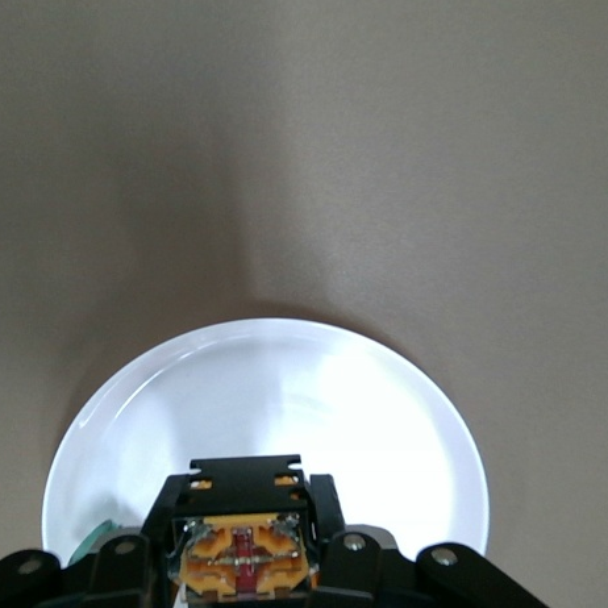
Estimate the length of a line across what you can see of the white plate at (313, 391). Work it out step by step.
Real size ≈ 16.6 cm
Opposite edges: (62, 442), (470, 436)
Size in the image = √((470 − 62)² + (442 − 436)²) = 408 px
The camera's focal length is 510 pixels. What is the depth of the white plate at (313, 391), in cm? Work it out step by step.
Depth = focal length × real size / size in the image = 510 × 16.6 / 408 = 20.8 cm
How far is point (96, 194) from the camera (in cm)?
19.8
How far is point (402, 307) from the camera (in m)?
0.21
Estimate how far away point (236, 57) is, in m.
0.19
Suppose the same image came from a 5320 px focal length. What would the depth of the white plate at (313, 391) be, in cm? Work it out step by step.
Depth = focal length × real size / size in the image = 5320 × 16.6 / 408 = 216.5 cm
